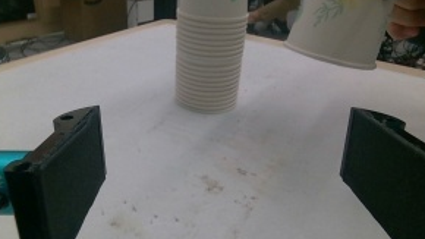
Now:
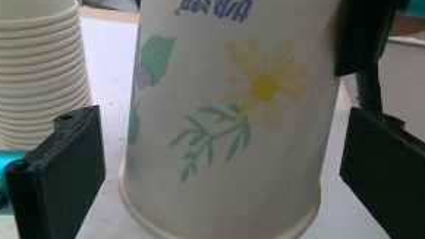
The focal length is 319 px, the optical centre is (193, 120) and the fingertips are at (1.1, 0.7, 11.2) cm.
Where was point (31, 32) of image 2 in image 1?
[223, 27]
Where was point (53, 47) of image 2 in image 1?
[231, 38]
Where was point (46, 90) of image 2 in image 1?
[221, 64]
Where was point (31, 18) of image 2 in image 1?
[225, 18]
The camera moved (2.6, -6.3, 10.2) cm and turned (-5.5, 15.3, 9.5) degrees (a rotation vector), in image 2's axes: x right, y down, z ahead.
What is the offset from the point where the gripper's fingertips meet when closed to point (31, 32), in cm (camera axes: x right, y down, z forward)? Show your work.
In image 1: (223, 27)
Lens distortion: small
Without the rotation = (223, 27) rotated by (5.5, -15.3, -9.5) degrees = (118, -6)
Disparity in x = 118 - 31 = 87 px
Pixels from centre = 118 - 193 = -75 px
Depth = (focal length * move right - pixels from centre * move ahead) / disparity = (319 * 2.6 - (-75) * 10.2) / 87 = (829.4 - (-765)) / 87 = 1594.4 / 87 = 18.3 cm
Right of the camera = (x - centre x) * depth / focal length = (31 - 193) * 18.3 / 319 = -9.3 cm
Down from the camera = (y - centre y) * depth / focal length = (32 - 120) * 18.3 / 319 = -5.0 cm
From the fingertips = (right, down, depth) - fingertips = (-9.3, -5.0, 18.3) - (1.1, 0.7, 11.2) = (-10.4, -5.7, 7.1) cm
Between the fingers? no
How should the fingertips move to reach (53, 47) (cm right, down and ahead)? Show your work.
In image 1: (231, 38)
Lens distortion: small
Without the rotation = (231, 38) rotated by (5.5, -15.3, -9.5) degrees = (128, 5)
Disparity in x = 128 - 53 = 75 px
Pixels from centre = 128 - 193 = -65 px
Depth = (focal length * move right - pixels from centre * move ahead) / disparity = (319 * 2.6 - (-65) * 10.2) / 75 = (829.4 - (-663)) / 75 = 1492.4 / 75 = 19.9 cm
Right of the camera = (x - centre x) * depth / focal length = (53 - 193) * 19.9 / 319 = -8.7 cm
Down from the camera = (y - centre y) * depth / focal length = (47 - 120) * 19.9 / 319 = -4.6 cm
From the fingertips = (right, down, depth) - fingertips = (-8.7, -4.6, 19.9) - (1.1, 0.7, 11.2) = (-9.8, -5.3, 8.7) cm
Between the fingers? no
